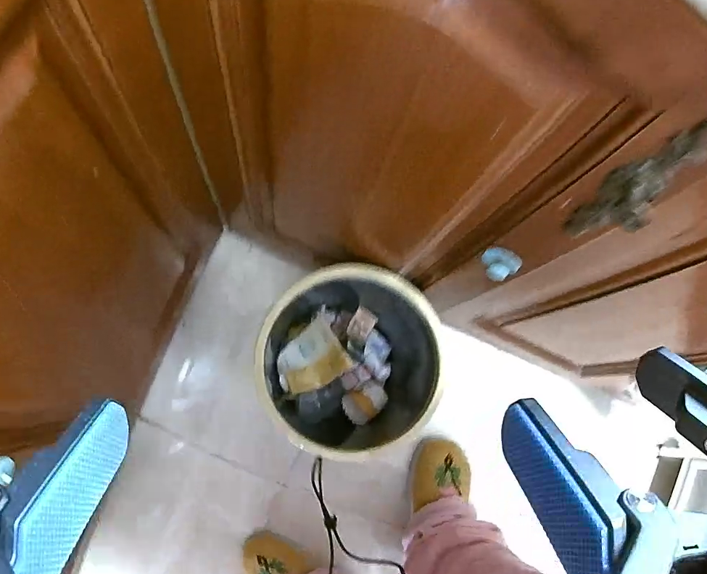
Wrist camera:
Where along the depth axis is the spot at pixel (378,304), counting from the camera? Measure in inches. Depth: 25.3 inches.
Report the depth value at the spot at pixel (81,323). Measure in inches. It's 14.5 inches away.
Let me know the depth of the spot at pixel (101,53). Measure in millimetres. Approximately 226 millimetres.
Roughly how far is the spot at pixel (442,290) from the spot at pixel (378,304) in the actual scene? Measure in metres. Just about 0.111 metres.
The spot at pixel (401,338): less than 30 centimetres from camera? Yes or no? No
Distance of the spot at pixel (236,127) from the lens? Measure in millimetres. Approximately 388 millimetres.
